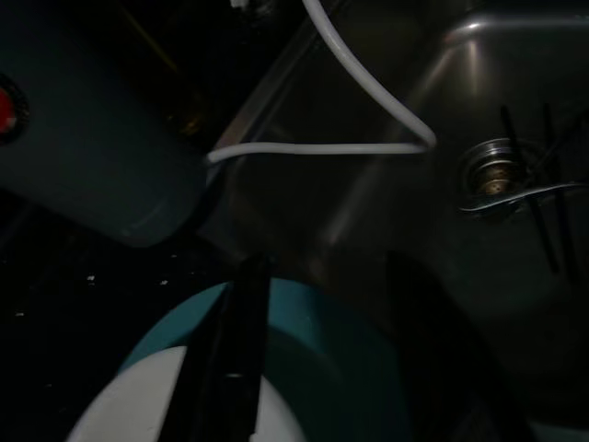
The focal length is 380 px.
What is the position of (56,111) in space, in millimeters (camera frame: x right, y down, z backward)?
(-137, -61, -211)

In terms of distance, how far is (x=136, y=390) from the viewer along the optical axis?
18.3 cm

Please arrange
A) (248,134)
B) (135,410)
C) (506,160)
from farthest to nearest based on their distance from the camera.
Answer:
1. (506,160)
2. (248,134)
3. (135,410)

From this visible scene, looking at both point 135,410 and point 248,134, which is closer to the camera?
point 135,410

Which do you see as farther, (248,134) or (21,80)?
(248,134)

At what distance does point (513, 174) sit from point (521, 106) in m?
0.094

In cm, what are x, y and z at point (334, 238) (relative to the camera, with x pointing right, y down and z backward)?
(4.4, 2.3, -44.6)

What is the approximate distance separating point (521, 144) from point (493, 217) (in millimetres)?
101

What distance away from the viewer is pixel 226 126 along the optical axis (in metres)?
0.358

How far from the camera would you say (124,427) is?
17.8 centimetres

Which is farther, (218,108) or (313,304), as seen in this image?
(218,108)

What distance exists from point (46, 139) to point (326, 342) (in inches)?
7.54

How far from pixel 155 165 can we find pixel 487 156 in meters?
0.377

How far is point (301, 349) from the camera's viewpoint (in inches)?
7.43

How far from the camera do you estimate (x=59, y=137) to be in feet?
0.708

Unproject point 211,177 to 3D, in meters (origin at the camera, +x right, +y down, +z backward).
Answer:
(-0.079, -0.038, -0.340)

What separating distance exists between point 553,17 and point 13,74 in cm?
55.8

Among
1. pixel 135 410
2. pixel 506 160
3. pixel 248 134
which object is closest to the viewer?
pixel 135 410

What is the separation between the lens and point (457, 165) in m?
0.456

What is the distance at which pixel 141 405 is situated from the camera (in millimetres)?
182

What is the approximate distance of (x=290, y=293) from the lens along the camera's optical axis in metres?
0.203

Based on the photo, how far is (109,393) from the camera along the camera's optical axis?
0.599 ft

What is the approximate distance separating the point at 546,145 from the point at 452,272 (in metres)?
0.184
